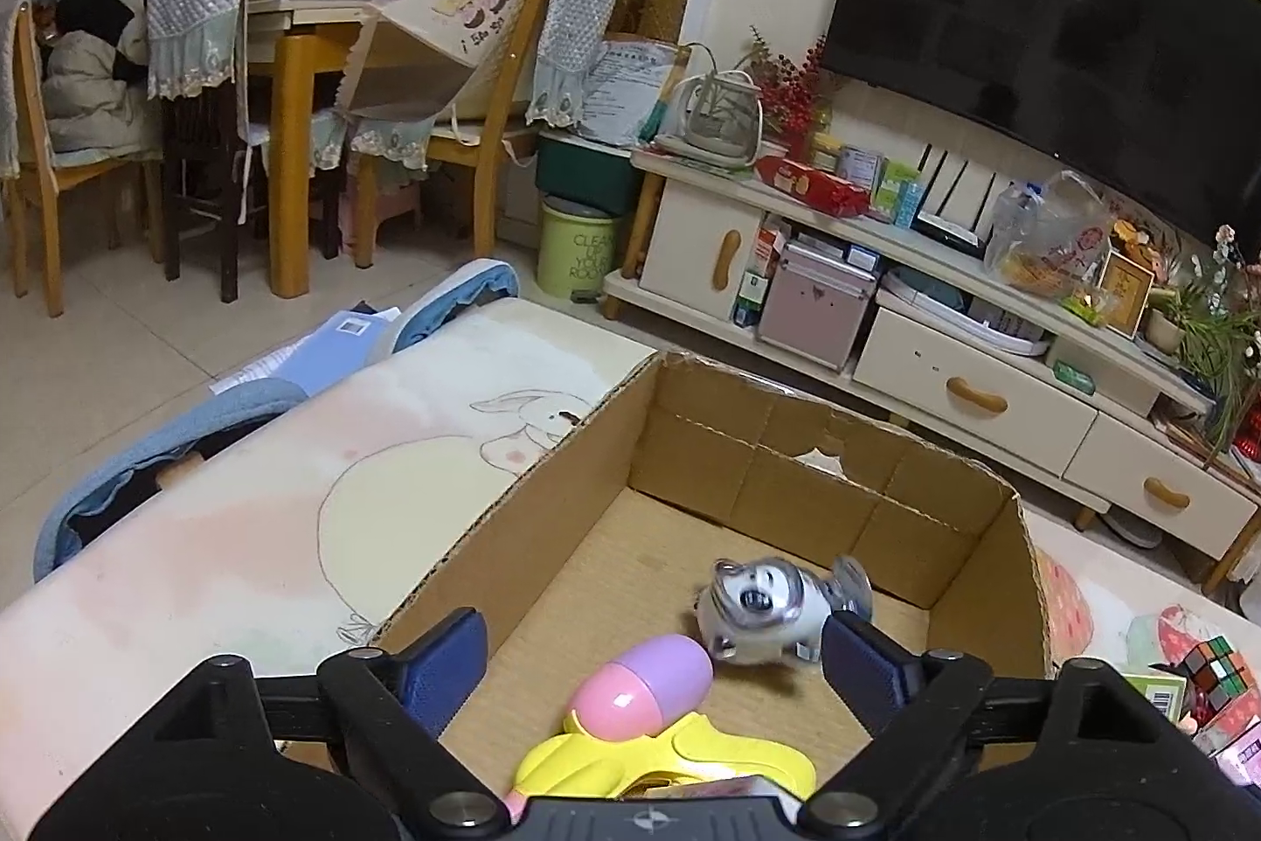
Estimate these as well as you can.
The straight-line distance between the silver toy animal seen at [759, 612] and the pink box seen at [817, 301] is 110.3 centimetres.
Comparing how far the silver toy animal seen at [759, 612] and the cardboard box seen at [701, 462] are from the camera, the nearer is the silver toy animal.
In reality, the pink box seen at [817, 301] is 19.6 centimetres wide.
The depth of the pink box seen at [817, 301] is 124.2 centimetres.
